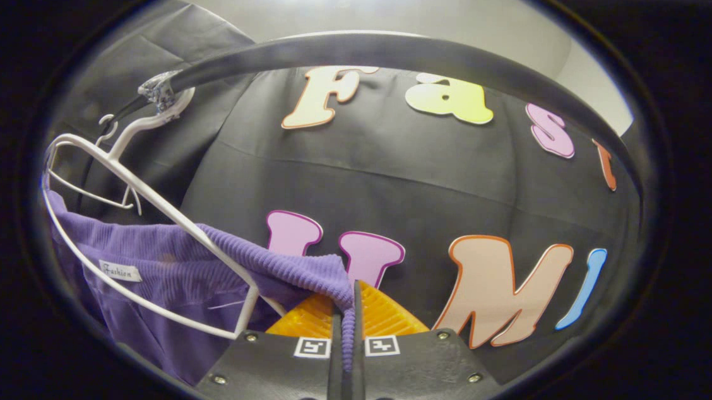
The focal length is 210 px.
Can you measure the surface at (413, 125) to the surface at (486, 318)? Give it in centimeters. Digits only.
48.6
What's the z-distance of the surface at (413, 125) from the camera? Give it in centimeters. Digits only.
42.3
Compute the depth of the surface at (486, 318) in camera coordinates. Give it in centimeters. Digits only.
24.3
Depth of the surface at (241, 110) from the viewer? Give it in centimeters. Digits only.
55.2
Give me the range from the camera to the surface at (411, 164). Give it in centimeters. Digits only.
38.6
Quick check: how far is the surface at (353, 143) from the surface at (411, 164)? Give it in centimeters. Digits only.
14.2
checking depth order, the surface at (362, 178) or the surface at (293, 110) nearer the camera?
surface at (362, 178)
